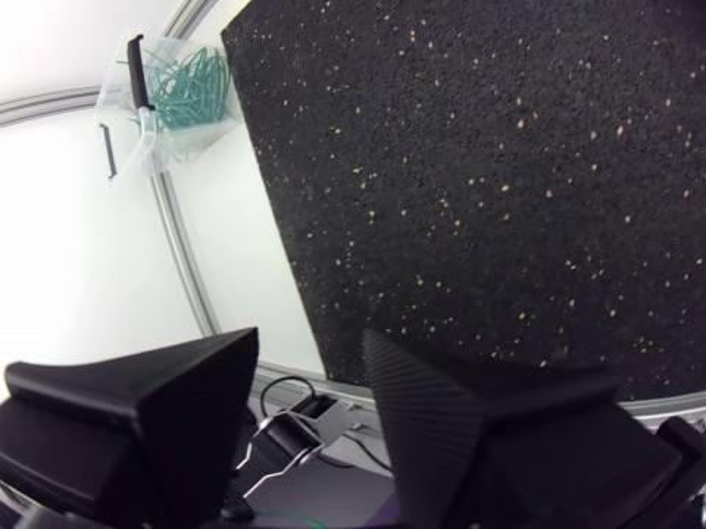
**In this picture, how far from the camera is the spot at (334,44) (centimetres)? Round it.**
It's about 31 centimetres away.

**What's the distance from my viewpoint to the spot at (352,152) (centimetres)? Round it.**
That's 35 centimetres.

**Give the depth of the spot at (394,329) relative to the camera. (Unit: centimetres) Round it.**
Approximately 40 centimetres.

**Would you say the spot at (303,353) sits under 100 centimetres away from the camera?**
yep

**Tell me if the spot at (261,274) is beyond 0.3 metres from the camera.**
yep

